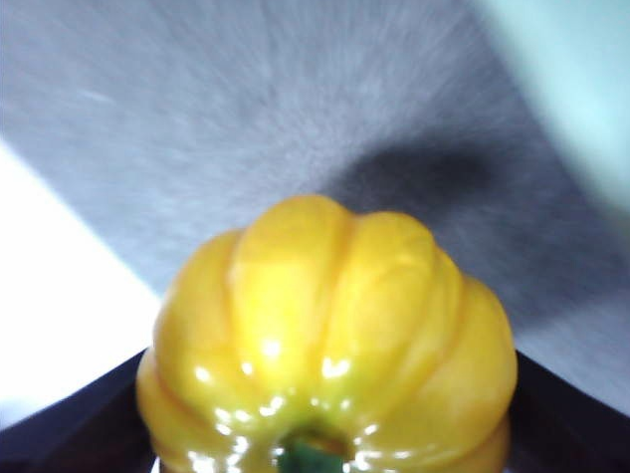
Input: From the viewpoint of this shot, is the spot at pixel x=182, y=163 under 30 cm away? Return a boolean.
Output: true
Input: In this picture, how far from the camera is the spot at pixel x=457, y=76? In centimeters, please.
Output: 13.3 cm
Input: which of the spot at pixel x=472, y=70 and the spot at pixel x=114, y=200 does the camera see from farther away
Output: the spot at pixel x=114, y=200
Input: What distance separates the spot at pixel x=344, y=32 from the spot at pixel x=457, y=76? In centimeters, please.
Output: 3.6 cm
